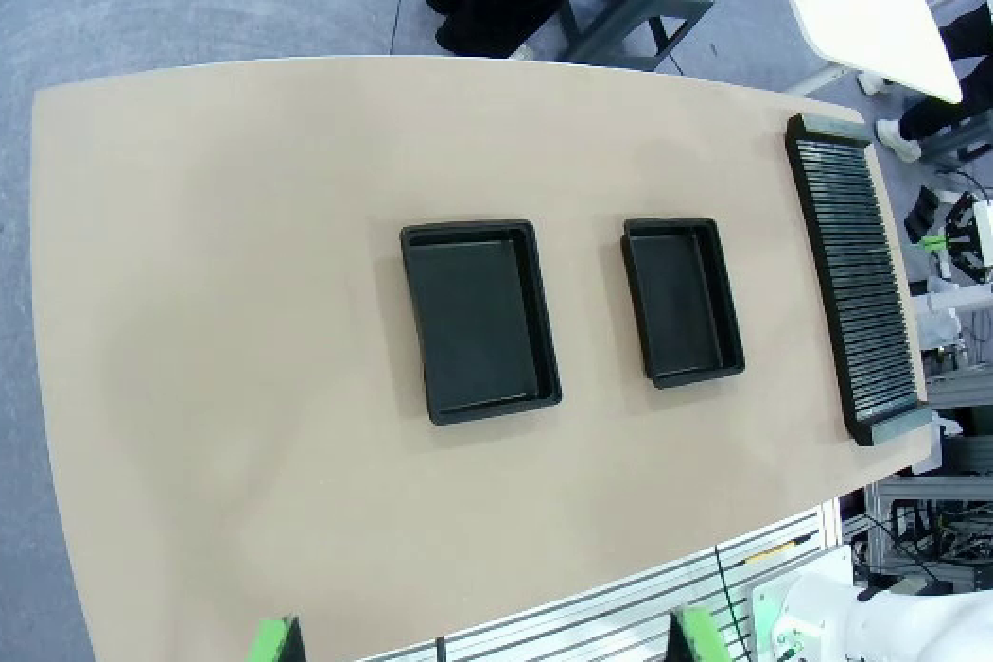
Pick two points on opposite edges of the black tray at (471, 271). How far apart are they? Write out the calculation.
Real size ≈ 18.8 cm
Opposite edges: (465, 224), (496, 414)
Size in pixels = √((496 - 465)² + (414 - 224)²) = 193 px
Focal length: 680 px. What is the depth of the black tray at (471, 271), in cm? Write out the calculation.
Depth = focal length · real size / size in pixels = 680 · 18.8 / 193 = 66.2 cm
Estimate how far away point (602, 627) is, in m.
0.87
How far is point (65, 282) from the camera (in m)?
0.52
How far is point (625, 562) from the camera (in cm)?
72.7
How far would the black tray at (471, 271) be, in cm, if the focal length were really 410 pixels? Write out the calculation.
Depth = focal length · real size / size in pixels = 410 · 18.8 / 193 = 39.9 cm
